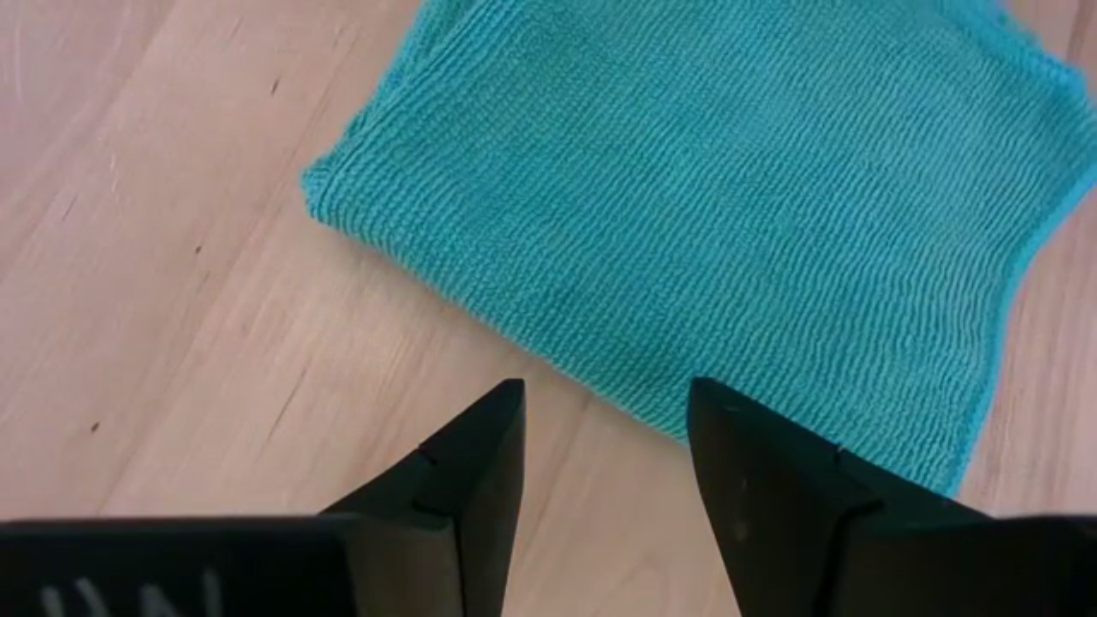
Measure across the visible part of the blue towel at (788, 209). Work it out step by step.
Actual size ≈ 17.6 cm
Endpoints: (354, 121), (1029, 259)
Apparent size = √((1029 - 354)² + (259 - 121)²) = 689 px
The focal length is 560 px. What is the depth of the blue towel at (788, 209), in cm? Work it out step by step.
Depth = focal length × actual size / apparent size = 560 × 17.6 / 689 = 14.3 cm
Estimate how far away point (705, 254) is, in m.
0.135
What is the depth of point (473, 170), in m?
0.130
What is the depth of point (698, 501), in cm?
13.4
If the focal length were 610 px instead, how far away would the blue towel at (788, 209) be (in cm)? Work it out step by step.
Depth = focal length × actual size / apparent size = 610 × 17.6 / 689 = 15.6 cm
